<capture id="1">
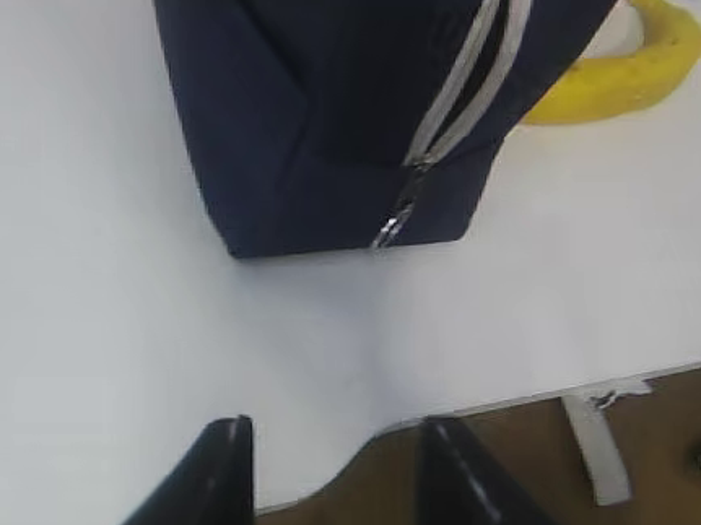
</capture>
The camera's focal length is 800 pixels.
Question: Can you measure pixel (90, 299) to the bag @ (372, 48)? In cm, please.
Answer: 19

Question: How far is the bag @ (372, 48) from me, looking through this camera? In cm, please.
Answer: 29

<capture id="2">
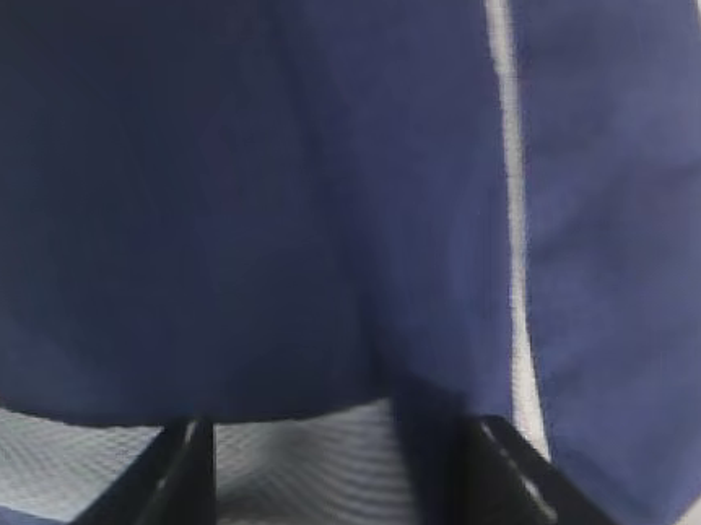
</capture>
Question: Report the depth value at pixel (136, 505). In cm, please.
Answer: 9

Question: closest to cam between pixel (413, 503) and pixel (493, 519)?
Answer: pixel (493, 519)

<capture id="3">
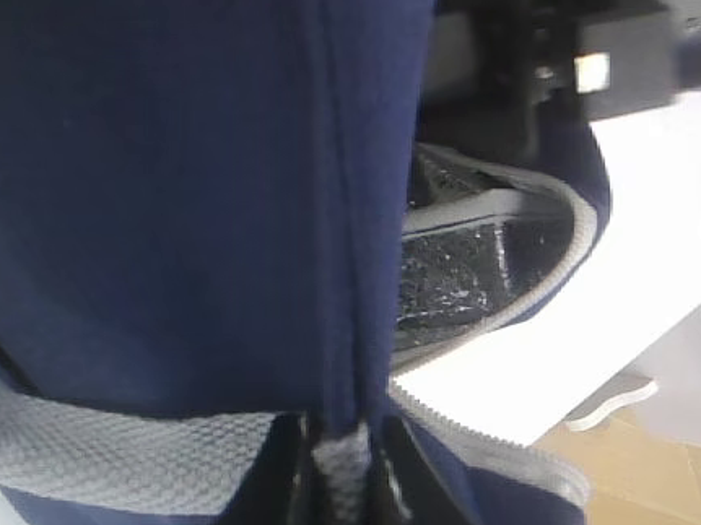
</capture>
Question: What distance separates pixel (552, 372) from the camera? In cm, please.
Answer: 43

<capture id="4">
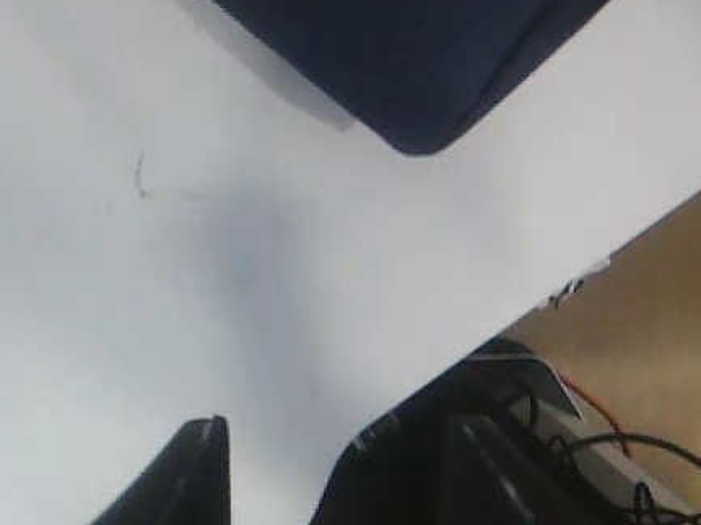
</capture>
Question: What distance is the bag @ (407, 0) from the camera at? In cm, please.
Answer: 26

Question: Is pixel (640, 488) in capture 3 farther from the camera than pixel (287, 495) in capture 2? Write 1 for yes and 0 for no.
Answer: 1

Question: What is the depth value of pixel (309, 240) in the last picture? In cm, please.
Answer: 38

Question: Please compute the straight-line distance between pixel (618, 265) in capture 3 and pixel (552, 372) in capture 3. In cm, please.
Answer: 8

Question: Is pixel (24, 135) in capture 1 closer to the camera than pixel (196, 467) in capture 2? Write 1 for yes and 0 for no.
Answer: 0

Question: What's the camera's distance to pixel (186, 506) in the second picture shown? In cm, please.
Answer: 10

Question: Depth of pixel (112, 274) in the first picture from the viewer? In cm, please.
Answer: 40

